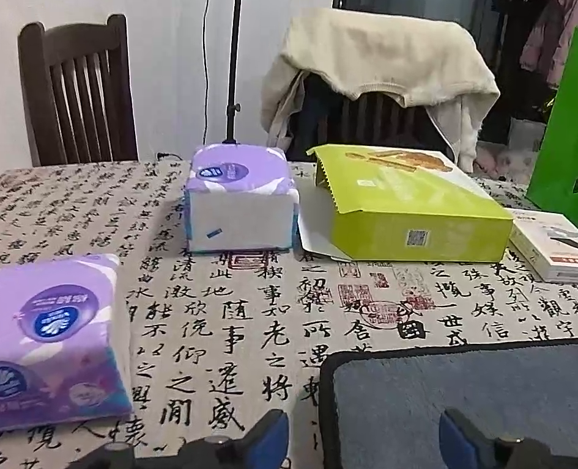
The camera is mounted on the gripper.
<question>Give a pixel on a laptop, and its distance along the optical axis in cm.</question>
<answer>Not found</answer>
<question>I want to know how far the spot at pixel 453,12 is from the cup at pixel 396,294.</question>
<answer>Not in view</answer>
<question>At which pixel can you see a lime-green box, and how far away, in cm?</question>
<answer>411,212, 40cm</answer>
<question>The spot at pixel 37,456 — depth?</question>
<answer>21cm</answer>
